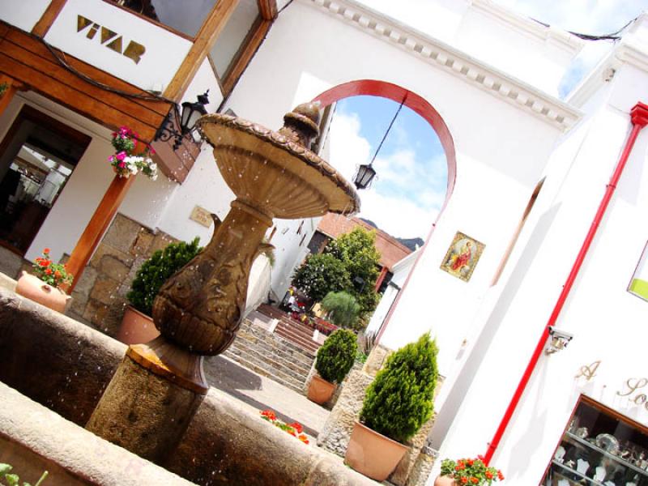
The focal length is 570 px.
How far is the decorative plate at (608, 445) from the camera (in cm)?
719.1
